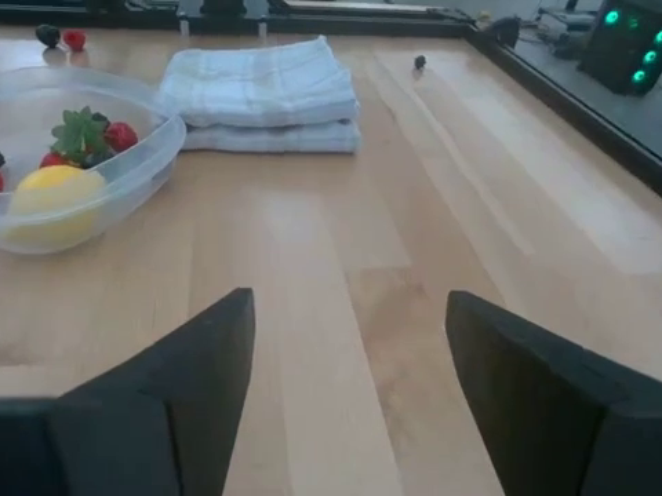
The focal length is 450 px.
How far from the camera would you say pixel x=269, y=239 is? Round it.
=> approximately 12 inches
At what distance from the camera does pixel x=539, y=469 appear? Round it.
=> approximately 3 inches
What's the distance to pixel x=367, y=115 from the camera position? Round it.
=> approximately 18 inches
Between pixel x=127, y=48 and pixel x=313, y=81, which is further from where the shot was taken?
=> pixel x=127, y=48
